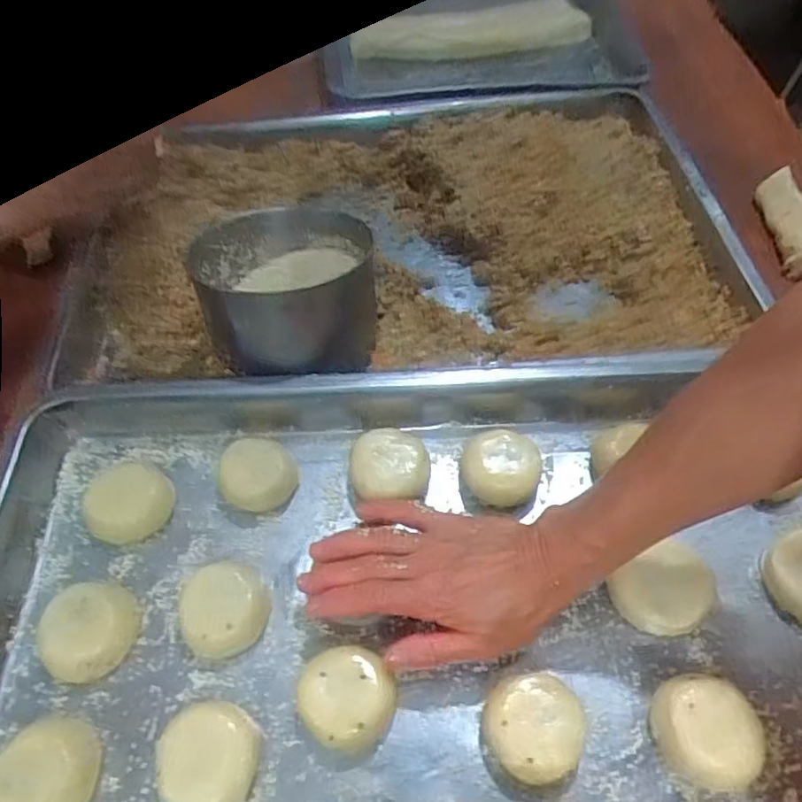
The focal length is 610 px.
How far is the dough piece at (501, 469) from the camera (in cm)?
43.3
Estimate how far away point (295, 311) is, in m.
0.449
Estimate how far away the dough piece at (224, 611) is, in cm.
37.1
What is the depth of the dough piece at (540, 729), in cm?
34.0
